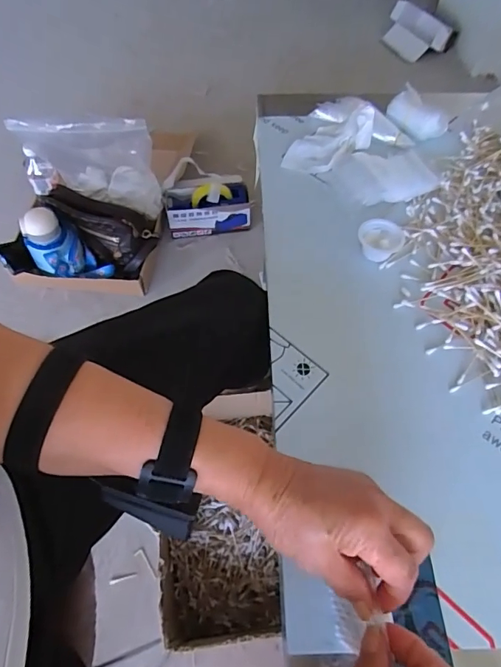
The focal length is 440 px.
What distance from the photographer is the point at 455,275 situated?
1.668 ft

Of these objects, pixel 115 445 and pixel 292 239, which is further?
pixel 292 239

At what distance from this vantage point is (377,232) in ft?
1.728

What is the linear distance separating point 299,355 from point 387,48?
1.630 m

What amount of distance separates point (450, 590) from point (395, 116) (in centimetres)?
59.4

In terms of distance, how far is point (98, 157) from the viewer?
0.989 m

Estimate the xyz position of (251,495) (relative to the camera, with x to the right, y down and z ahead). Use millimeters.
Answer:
(1, 102, 289)

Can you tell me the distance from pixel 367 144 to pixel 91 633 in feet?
2.084

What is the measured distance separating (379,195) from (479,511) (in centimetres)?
37.5

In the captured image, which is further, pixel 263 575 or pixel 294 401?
pixel 263 575

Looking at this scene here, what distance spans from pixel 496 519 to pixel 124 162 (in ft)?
3.195

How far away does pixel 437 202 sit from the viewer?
0.572m

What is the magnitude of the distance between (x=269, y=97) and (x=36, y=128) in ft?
1.581

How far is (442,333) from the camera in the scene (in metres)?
0.479

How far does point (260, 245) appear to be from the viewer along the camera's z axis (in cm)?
116.8

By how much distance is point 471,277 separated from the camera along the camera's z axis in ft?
1.641

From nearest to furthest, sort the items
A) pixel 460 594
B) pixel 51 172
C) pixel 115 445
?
pixel 115 445, pixel 460 594, pixel 51 172

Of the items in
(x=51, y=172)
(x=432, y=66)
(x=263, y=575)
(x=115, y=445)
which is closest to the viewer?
(x=115, y=445)

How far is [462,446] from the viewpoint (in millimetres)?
428

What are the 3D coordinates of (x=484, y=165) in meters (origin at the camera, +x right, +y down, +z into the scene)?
(0.322, -0.233, 0.587)

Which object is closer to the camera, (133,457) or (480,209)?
(133,457)

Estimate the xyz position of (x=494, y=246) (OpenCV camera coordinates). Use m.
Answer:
(0.288, -0.104, 0.510)

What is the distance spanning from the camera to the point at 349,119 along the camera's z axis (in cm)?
60.1
